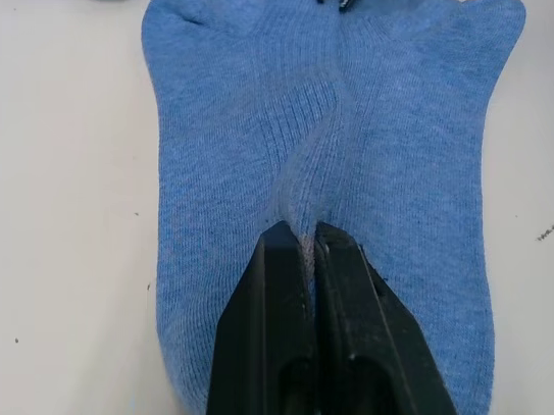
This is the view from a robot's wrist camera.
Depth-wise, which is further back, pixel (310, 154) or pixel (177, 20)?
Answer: Pixel (177, 20) is more distant.
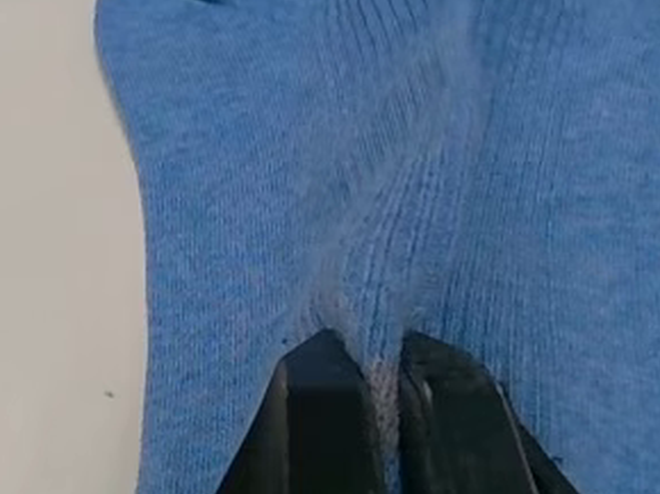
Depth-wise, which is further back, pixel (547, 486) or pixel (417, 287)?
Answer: Pixel (417, 287) is more distant.
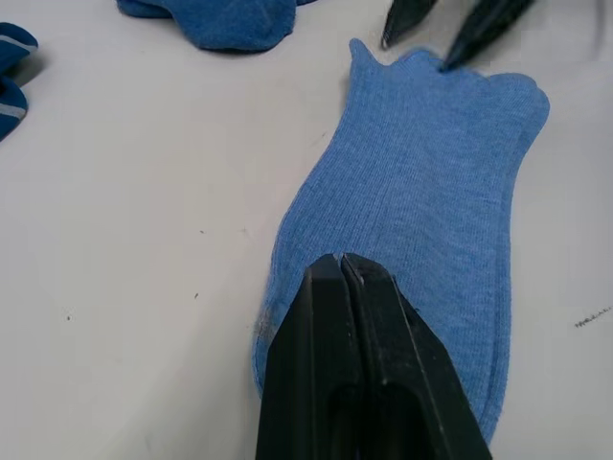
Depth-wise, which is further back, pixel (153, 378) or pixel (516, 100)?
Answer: Pixel (516, 100) is more distant.
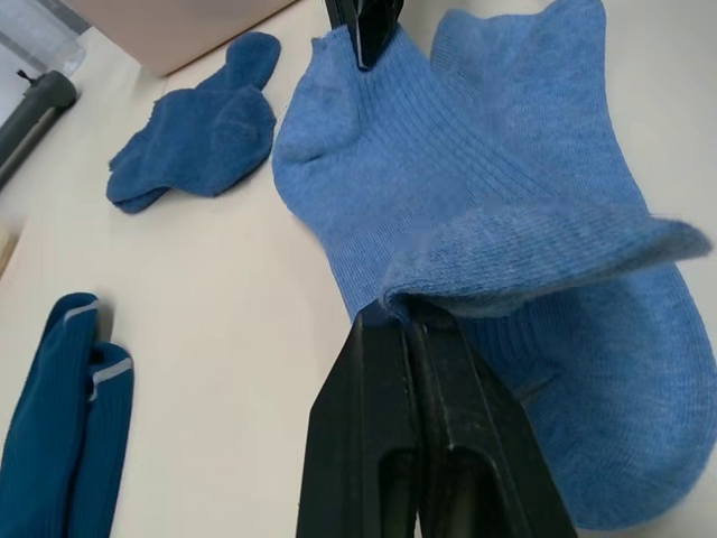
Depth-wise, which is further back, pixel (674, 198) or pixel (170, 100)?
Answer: Pixel (170, 100) is more distant.
